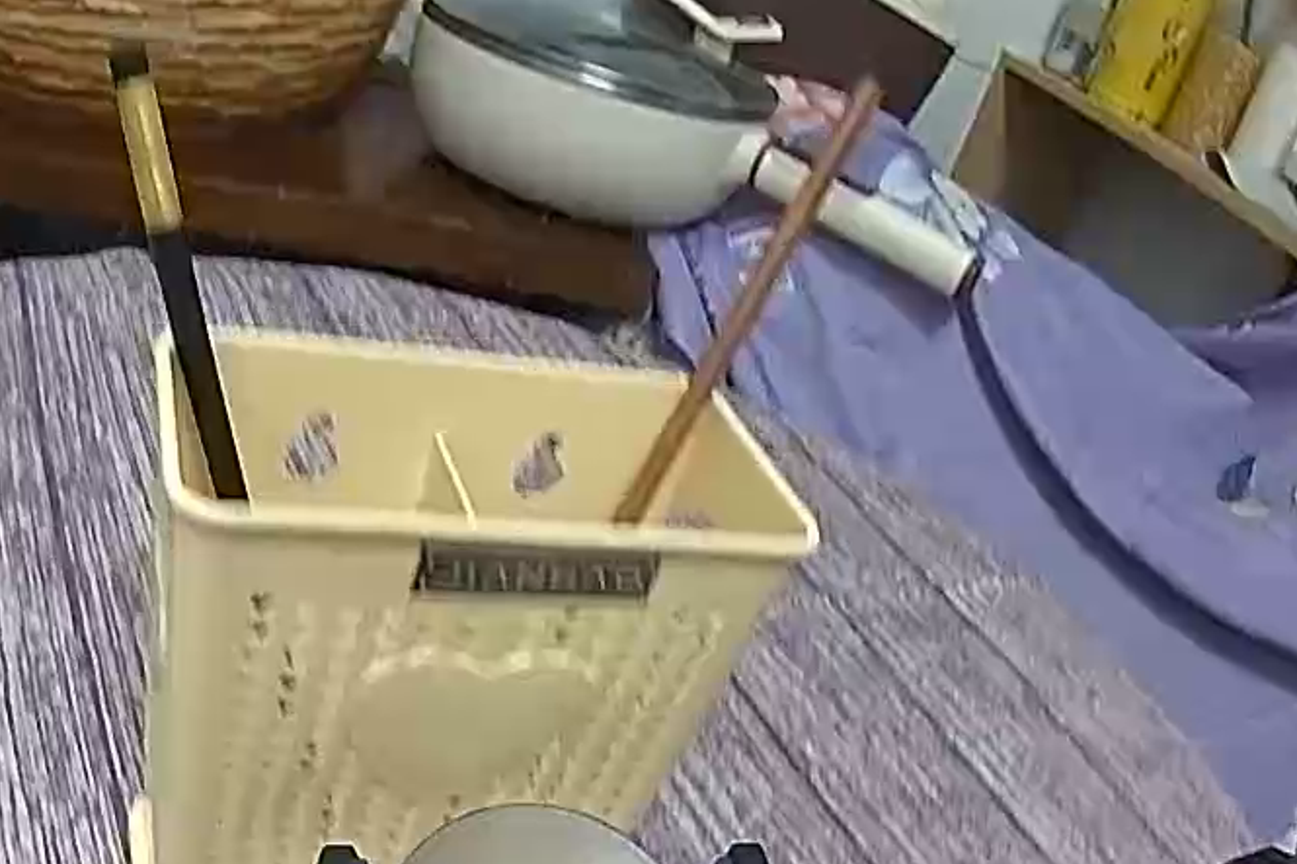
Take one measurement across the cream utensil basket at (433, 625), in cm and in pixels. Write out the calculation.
Physical size ≈ 13.2 cm
Edges: (150, 646), (727, 677)
Apparent size = √((727 − 150)² + (677 − 646)²) = 578 px
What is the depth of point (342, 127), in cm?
89.2
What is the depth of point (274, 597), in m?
0.228
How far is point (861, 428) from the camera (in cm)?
84.2
